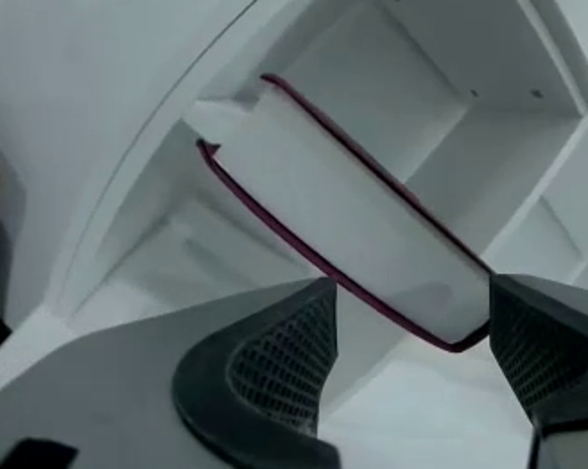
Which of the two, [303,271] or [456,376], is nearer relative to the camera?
[303,271]

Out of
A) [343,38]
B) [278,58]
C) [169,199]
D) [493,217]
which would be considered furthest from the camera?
[169,199]

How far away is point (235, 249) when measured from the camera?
0.474 m

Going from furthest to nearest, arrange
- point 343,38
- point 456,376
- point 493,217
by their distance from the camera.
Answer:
point 456,376, point 343,38, point 493,217

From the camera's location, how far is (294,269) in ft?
1.595

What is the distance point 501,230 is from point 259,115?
227 millimetres

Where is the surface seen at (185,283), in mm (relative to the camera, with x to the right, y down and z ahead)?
(-174, 82, 476)

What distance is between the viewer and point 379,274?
0.420ft

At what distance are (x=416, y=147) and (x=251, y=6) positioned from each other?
0.335 m

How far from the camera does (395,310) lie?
4.73 inches

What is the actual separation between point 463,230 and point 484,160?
10.0 centimetres

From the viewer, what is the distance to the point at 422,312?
0.118 meters

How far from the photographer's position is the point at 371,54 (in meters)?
0.326

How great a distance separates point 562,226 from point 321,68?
2.249ft

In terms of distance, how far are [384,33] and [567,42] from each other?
0.883ft

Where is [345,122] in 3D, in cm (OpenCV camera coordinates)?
(6.8, -16.4, 37.7)

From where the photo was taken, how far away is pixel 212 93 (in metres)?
0.194

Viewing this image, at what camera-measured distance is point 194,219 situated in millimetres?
452

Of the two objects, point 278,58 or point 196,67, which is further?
point 278,58

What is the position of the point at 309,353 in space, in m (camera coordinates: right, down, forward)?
(0.003, 0.040, 0.097)

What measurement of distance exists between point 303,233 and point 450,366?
28.65 inches

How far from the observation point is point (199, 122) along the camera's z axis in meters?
0.179

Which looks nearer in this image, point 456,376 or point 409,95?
point 409,95
